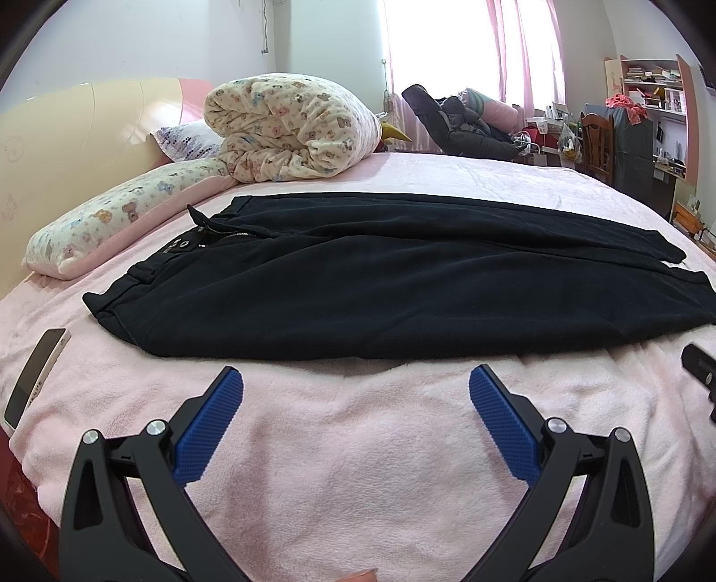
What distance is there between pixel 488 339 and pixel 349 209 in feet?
0.811

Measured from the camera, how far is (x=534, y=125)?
1.568 meters

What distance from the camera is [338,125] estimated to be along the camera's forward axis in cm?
61.4

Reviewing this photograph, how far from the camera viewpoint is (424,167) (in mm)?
804

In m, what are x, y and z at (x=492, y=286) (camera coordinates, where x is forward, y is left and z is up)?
(0.211, -0.113, 0.005)

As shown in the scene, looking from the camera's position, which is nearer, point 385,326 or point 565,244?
point 385,326

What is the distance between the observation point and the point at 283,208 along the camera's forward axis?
418mm

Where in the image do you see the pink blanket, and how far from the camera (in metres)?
[358, 470], 0.098 metres

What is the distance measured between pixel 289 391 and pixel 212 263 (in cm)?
18.9

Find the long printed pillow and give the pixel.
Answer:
(112, 220)

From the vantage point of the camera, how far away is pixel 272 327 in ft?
0.555

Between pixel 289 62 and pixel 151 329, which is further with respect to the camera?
pixel 289 62

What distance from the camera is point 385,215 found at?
1.039 feet

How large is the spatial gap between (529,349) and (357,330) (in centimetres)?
10.9

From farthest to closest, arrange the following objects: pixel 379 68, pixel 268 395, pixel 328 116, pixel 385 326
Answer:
1. pixel 379 68
2. pixel 328 116
3. pixel 385 326
4. pixel 268 395

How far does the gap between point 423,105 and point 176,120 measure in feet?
4.588

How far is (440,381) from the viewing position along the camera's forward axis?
134 millimetres

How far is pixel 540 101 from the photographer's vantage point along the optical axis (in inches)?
64.37

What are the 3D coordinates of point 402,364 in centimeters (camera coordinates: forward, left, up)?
(14.6, -2.4, -3.9)
